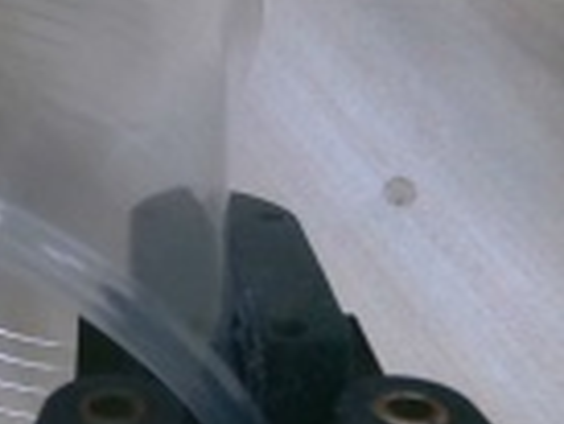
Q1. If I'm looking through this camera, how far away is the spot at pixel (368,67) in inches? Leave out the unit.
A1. 7.7

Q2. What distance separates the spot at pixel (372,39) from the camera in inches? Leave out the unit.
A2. 7.8

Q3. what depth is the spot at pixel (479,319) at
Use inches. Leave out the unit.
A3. 6.7

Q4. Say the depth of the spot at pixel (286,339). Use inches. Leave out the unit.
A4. 3.2

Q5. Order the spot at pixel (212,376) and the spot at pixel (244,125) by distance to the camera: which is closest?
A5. spot at pixel (212,376)

